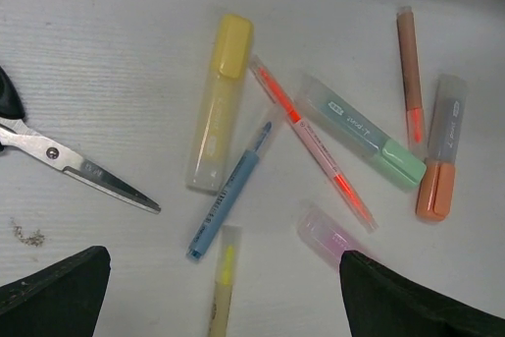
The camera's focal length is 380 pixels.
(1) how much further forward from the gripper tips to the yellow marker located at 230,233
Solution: 7.1 cm
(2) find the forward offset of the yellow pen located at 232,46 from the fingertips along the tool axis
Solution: 15.6 cm
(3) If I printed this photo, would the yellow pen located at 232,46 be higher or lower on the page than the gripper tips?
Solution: Higher
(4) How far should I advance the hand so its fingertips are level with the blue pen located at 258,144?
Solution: 12.1 cm
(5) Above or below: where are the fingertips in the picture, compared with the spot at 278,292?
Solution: Above
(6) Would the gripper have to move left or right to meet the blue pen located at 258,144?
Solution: Right
